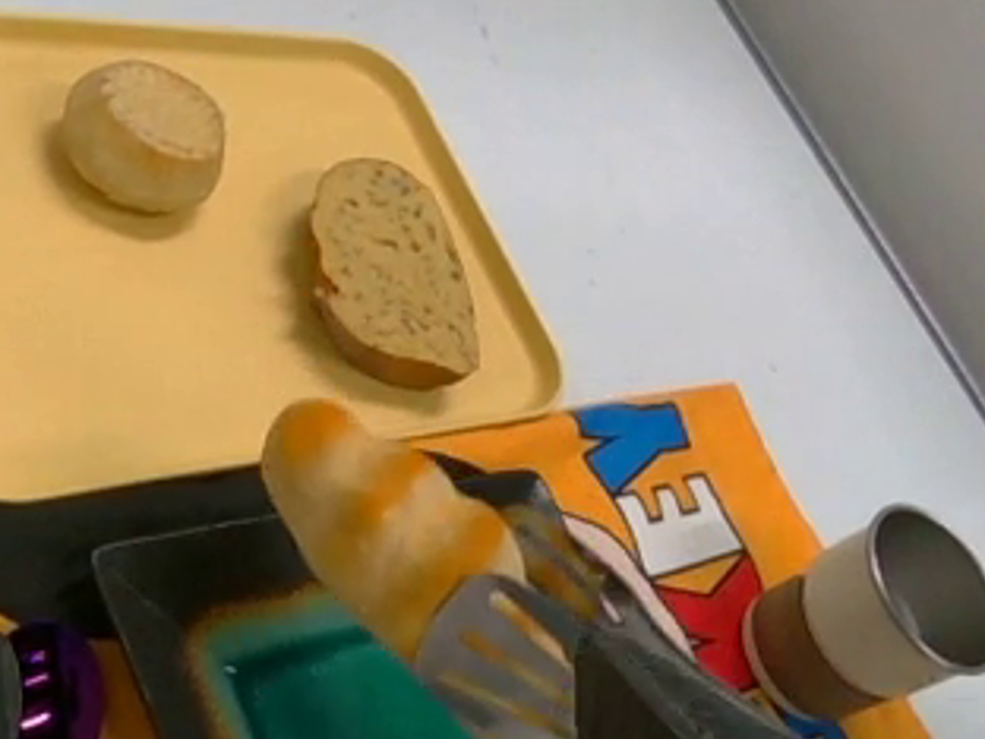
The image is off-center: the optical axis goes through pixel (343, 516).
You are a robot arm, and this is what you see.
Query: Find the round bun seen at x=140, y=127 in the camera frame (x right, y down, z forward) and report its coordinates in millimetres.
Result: (-78, -149, 474)
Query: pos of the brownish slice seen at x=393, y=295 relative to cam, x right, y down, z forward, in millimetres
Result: (21, -93, 520)
